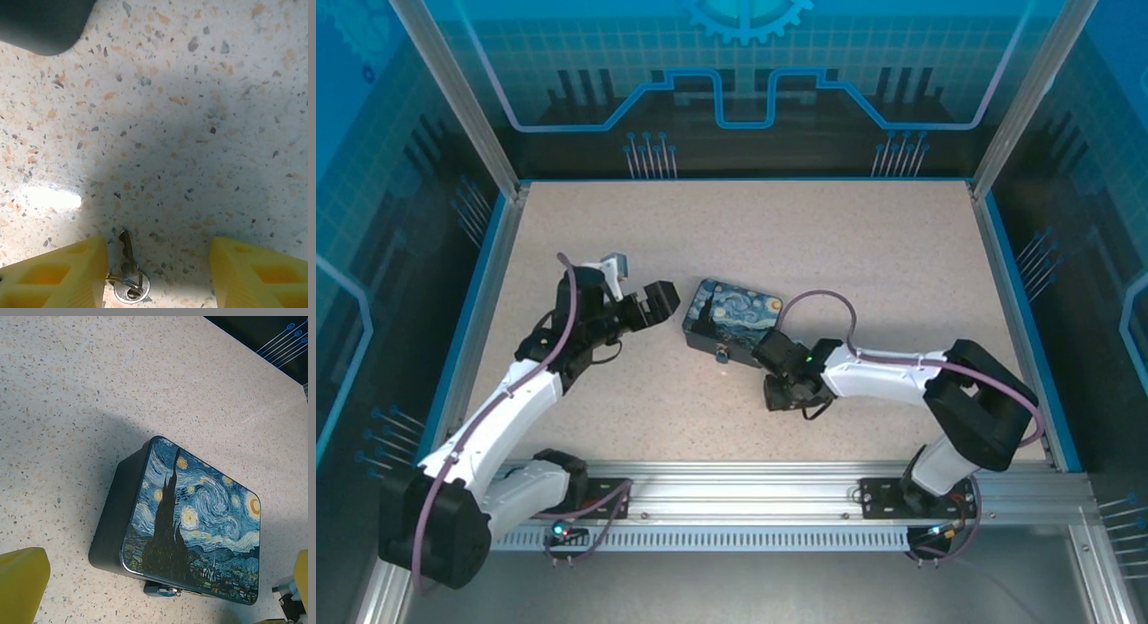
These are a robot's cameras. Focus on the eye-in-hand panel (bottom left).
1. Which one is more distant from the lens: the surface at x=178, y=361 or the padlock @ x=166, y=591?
The surface at x=178, y=361
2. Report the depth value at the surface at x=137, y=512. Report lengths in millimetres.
208mm
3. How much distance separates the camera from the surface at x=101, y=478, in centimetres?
28.1cm
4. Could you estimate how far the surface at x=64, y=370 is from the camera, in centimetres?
29.3cm
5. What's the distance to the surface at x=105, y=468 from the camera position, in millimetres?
287mm
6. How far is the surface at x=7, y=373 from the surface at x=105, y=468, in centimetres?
13.6cm
